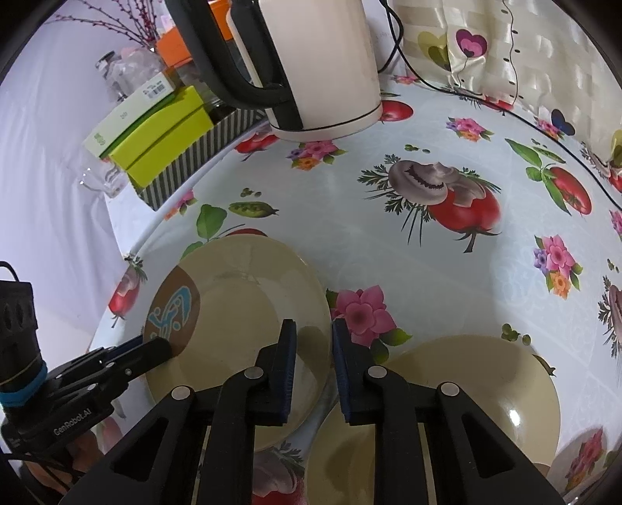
Is pixel (368,364) more remote from the camera than pixel (106,300)? Answer yes or no.
no
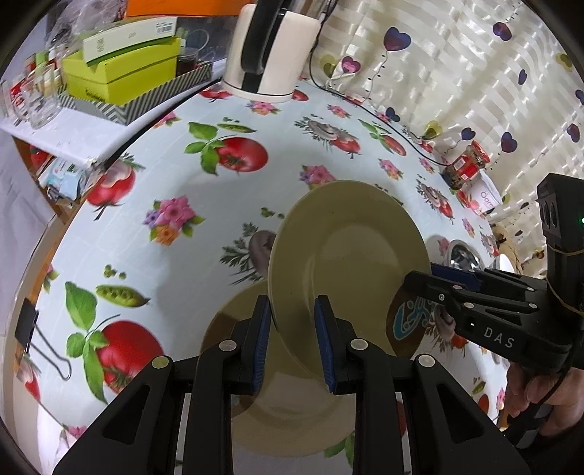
Is pixel (116,305) more remote from the camera than pixel (268,78)? Answer yes or no.
no
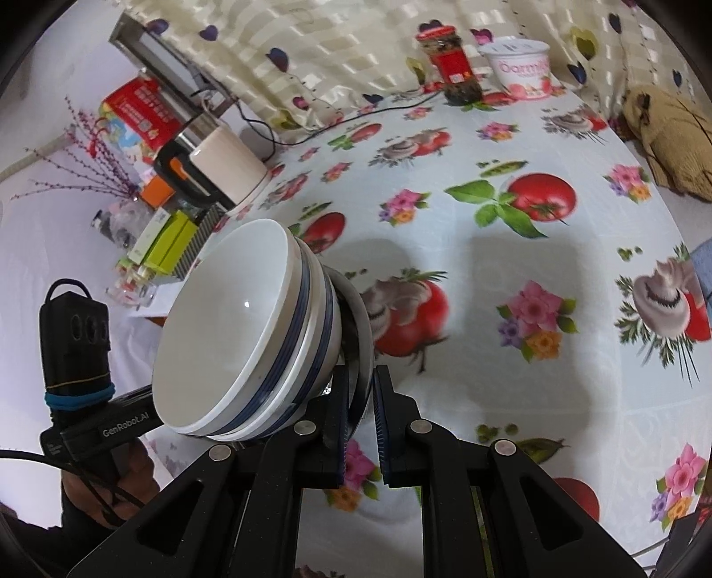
Is pixel (420,495) more remote from the camera than pixel (538,141)? Answer yes or no.
no
